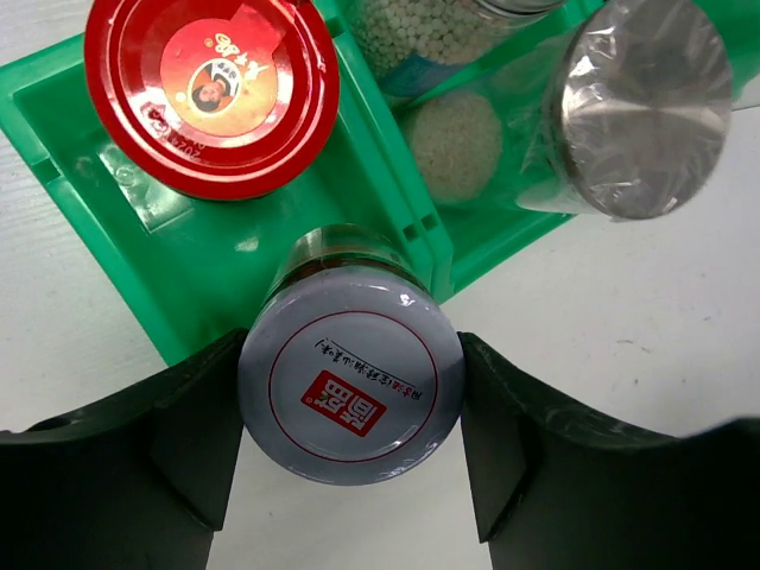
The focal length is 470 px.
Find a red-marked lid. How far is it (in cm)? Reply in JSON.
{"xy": [350, 382], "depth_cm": 11.7}
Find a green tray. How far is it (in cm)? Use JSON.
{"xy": [71, 131], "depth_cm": 17.0}
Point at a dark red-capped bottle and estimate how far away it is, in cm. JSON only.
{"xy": [211, 89], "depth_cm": 12.4}
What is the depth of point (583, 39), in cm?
13.3
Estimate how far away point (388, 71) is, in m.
0.205
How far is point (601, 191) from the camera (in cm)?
14.3
